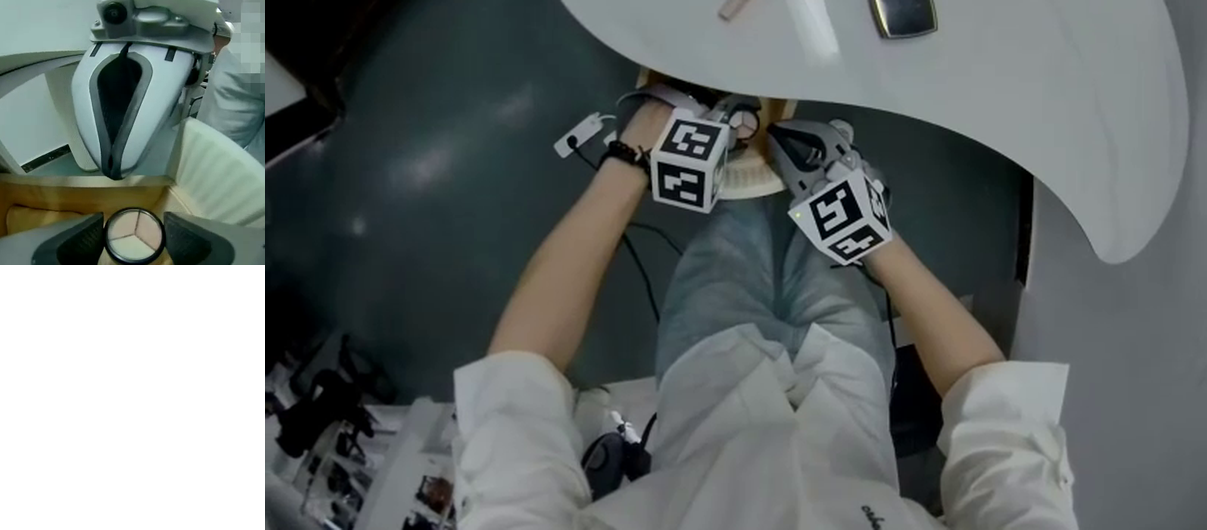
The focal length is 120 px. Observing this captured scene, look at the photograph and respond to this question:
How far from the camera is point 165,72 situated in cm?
10.4

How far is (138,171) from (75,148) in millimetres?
480

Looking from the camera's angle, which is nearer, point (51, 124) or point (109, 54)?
point (109, 54)

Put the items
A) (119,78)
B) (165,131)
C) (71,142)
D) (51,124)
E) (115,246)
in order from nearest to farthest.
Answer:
1. (115,246)
2. (119,78)
3. (71,142)
4. (51,124)
5. (165,131)

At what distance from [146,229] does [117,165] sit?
54 millimetres

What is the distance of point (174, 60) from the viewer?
104 millimetres

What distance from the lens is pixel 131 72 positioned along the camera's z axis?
124 mm

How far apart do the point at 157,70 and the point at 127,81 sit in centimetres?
3.6

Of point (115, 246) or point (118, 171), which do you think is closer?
point (115, 246)

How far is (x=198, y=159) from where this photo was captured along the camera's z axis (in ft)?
0.314

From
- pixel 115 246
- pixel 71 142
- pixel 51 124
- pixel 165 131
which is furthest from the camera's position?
pixel 165 131

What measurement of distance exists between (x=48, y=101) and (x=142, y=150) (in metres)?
0.995

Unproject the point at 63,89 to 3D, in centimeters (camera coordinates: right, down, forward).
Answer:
(-31.5, -20.4, 51.3)

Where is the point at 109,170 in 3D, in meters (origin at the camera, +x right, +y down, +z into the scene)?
(-0.020, 0.032, 0.100)

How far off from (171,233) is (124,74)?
14.2 cm

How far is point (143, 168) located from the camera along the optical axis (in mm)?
890

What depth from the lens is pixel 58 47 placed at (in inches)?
25.49

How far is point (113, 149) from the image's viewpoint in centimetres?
10.1

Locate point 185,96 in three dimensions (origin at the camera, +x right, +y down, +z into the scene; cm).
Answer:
(67.8, -47.0, 149.5)

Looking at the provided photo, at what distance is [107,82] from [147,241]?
139 mm

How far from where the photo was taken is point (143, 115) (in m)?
0.102

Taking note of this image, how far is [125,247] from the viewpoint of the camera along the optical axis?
0.179ft

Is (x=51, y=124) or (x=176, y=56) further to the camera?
(x=51, y=124)
